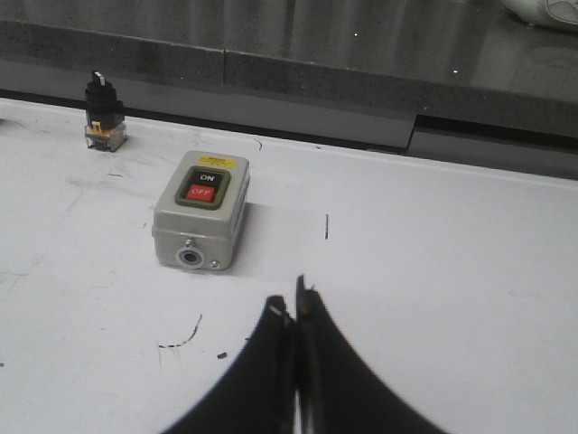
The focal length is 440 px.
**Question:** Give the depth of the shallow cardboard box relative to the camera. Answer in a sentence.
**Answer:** I don't see a shallow cardboard box.

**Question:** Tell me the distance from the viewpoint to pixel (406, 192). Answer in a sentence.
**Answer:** Seen from the camera, pixel (406, 192) lies at a depth of 455 mm.

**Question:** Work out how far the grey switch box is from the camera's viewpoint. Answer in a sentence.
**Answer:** From the look of it, the grey switch box is 308 mm from the camera.

